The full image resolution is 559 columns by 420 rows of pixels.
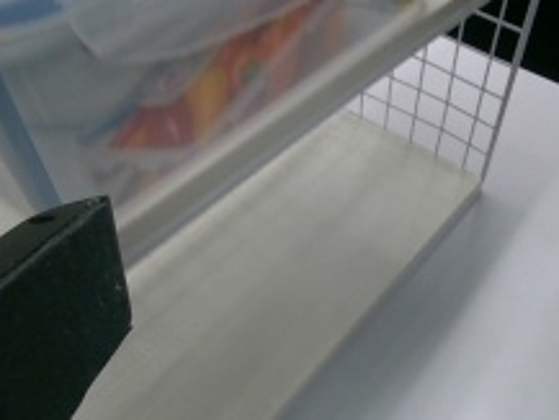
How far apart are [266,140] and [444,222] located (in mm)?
246

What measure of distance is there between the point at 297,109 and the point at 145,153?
6.1 centimetres

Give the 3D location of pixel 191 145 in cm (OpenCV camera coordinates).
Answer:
(-2.4, -1.8, 16.1)

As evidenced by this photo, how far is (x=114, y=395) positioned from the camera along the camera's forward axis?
32.2 cm

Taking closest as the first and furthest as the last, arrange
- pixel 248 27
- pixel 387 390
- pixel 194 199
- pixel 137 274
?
pixel 248 27
pixel 194 199
pixel 387 390
pixel 137 274

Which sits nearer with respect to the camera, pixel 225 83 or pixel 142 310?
pixel 225 83

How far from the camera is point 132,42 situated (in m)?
0.124

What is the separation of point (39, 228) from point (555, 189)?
1.428 ft

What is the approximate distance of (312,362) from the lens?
32.7 centimetres

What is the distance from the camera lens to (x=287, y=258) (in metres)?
0.380

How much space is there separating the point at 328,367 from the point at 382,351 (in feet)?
0.118

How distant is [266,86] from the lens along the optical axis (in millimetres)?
174

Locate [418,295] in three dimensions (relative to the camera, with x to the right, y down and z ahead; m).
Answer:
(0.096, 0.058, 0.373)

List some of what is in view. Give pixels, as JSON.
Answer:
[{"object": "clear container", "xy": [124, 68]}]

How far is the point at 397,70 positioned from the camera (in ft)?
1.797

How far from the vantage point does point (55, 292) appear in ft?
0.259

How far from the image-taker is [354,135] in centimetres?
46.4

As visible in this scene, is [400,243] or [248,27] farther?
[400,243]
